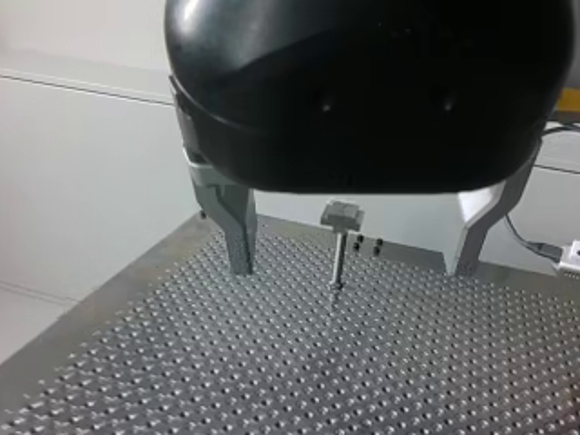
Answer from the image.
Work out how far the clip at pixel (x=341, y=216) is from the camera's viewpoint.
60.2 centimeters
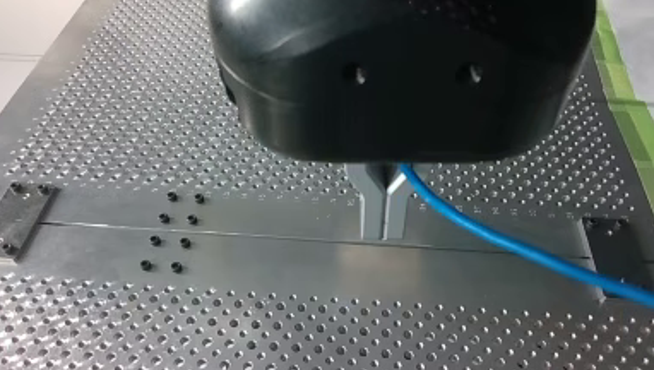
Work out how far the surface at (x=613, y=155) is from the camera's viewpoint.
62.4 centimeters
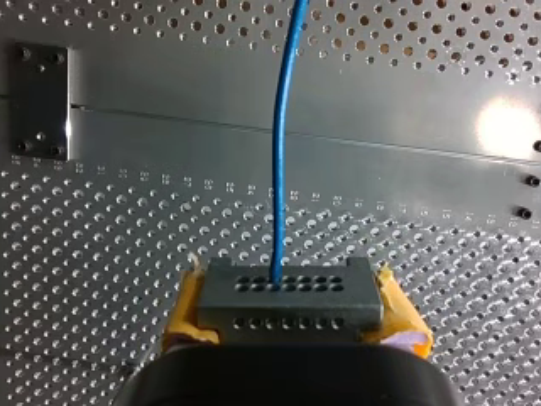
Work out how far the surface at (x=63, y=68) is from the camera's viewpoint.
45.0 centimeters
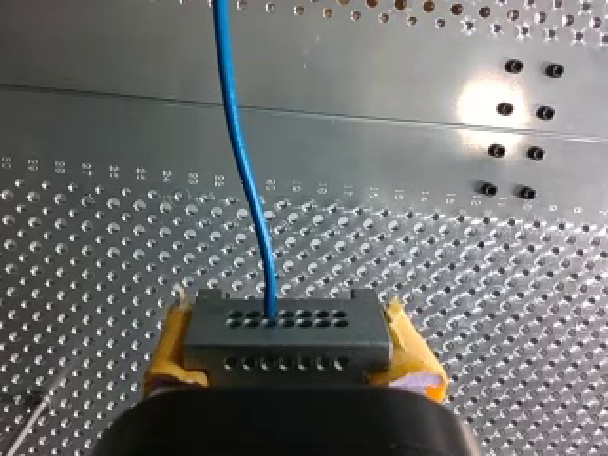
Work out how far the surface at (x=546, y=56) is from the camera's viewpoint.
42.4 centimeters
